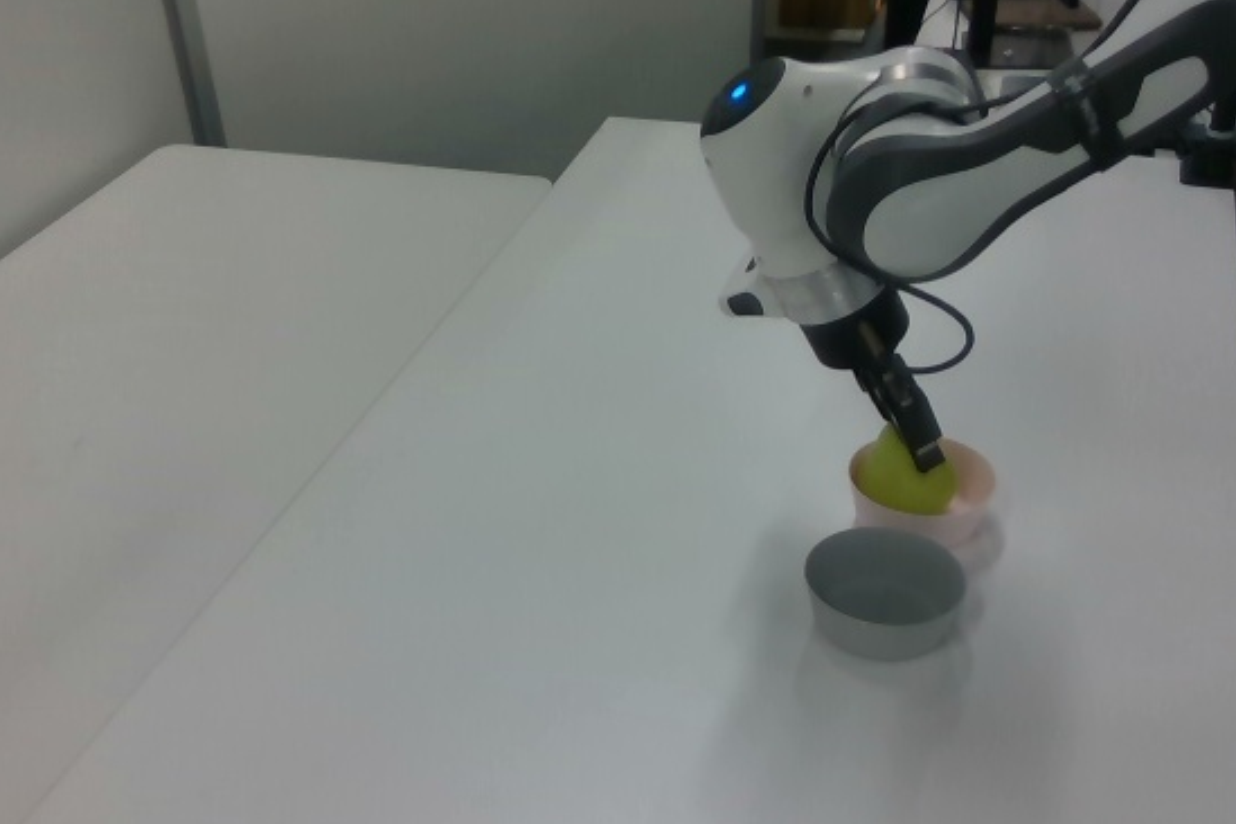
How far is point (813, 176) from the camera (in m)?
0.92
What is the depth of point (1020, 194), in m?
0.82
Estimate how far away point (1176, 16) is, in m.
0.76
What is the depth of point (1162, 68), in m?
0.77
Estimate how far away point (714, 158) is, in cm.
92.6
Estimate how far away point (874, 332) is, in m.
1.00
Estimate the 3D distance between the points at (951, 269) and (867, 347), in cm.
15.6
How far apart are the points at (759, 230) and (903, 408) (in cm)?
17.8
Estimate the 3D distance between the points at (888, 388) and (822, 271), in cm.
12.4
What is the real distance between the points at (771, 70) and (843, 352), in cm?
22.0
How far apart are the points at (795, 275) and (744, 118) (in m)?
0.13
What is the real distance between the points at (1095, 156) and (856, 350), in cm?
24.4
